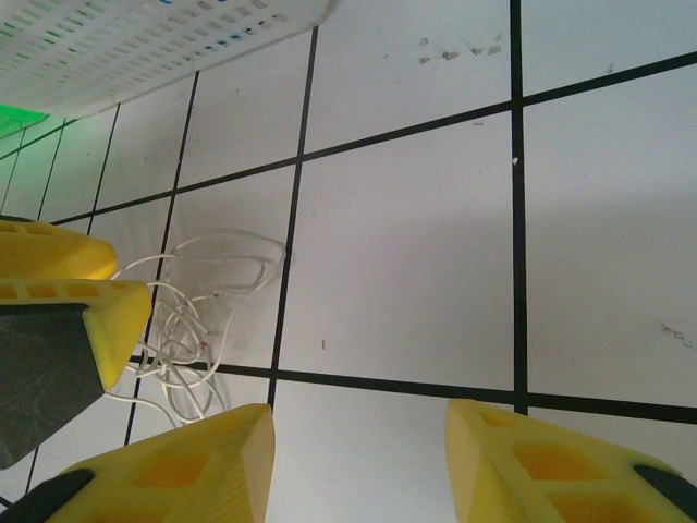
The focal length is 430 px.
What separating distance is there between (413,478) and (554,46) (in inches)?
6.08

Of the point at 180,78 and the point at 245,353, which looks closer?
the point at 245,353

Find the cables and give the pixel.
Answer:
[191,327]

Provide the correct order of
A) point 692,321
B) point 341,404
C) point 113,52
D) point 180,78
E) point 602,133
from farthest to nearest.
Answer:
1. point 180,78
2. point 113,52
3. point 341,404
4. point 602,133
5. point 692,321

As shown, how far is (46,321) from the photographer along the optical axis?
123 mm

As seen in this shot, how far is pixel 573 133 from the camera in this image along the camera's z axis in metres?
0.138

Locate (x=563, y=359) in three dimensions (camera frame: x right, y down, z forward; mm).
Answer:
(62, 27, 124)

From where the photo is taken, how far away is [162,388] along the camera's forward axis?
0.727 ft

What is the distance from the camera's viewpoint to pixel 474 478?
0.241 ft

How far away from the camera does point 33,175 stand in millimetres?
407

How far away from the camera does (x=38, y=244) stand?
0.173 meters

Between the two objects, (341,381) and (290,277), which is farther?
(290,277)

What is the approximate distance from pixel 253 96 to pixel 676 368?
225 millimetres

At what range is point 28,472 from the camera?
0.907 feet

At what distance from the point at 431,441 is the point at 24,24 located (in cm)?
26.4

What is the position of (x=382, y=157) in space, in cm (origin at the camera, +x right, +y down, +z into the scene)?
(1.4, -4.5, 17.9)

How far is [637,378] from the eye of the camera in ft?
0.371

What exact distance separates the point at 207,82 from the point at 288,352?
7.42 inches
